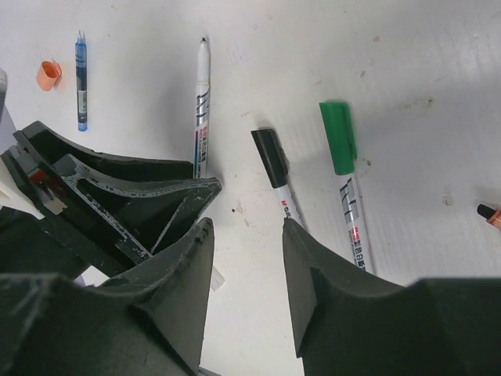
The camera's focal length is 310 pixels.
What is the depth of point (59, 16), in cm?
34.4
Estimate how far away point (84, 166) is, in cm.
16.3
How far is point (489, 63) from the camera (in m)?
0.124
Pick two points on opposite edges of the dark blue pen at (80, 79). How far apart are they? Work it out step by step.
Physical span ≈ 11.6 cm
Opposite edges: (80, 34), (81, 131)
Span in pixels = sqrt((81 - 80)^2 + (131 - 34)^2) = 97 px
